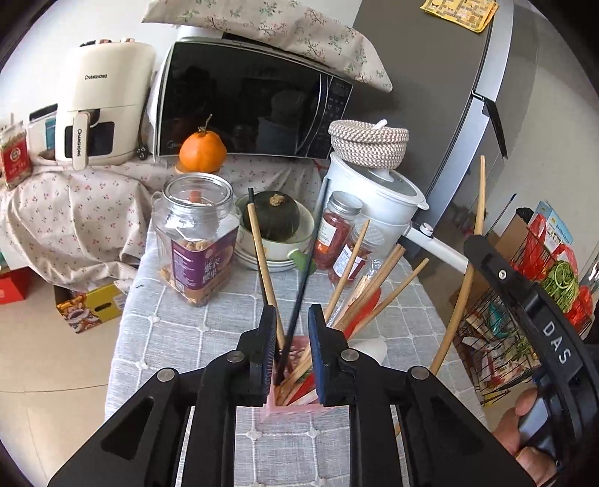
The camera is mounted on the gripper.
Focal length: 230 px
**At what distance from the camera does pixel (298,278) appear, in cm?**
41.6

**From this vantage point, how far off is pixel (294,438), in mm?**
209

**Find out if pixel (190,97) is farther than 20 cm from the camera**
Yes

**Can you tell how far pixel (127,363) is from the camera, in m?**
0.210

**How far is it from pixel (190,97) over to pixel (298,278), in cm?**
41.1

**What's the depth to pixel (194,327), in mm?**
287

